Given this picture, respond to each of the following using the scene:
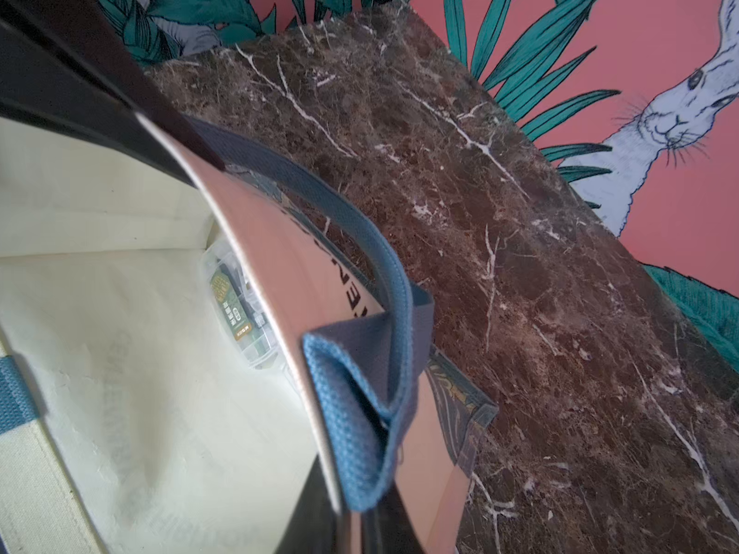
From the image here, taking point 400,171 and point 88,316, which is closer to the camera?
point 88,316

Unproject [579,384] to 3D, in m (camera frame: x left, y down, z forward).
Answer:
(-0.249, 0.120, 0.388)

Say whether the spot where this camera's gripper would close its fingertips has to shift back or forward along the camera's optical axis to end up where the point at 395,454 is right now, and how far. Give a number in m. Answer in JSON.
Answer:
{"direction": "back", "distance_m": 0.023}

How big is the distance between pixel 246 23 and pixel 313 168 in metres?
0.326

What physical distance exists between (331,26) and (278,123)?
23.9cm

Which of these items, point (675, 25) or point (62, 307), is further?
point (675, 25)

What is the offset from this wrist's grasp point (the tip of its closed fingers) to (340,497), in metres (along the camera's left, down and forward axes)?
(0.000, -0.009, -0.029)

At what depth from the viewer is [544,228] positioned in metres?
0.470

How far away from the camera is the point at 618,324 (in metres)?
0.430

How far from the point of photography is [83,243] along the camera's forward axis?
0.736 ft

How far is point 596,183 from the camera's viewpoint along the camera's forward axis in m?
0.474

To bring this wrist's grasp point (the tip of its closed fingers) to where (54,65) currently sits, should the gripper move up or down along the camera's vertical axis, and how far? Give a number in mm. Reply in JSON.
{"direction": "up", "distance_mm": 94}

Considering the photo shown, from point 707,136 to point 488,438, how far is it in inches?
15.12

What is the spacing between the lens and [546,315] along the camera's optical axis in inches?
16.37

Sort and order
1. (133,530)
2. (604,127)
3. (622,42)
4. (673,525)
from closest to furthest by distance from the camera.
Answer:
1. (133,530)
2. (673,525)
3. (622,42)
4. (604,127)

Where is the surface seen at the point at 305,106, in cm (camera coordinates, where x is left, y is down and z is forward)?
(10.1, -24.5, 48.0)

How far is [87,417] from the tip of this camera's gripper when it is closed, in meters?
0.213

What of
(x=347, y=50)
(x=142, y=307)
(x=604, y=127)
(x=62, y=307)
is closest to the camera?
(x=62, y=307)

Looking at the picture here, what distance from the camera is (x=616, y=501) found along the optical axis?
13.59 inches

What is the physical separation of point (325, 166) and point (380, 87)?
7.28 inches

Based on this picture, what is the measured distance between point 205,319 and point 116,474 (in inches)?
4.89

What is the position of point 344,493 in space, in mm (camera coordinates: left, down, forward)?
(6, 43, 65)

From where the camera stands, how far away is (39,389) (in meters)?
0.184

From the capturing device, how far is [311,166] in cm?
44.0

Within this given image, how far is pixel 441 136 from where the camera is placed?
505 mm

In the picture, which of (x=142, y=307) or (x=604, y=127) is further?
(x=604, y=127)

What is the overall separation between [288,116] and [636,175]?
47.8cm
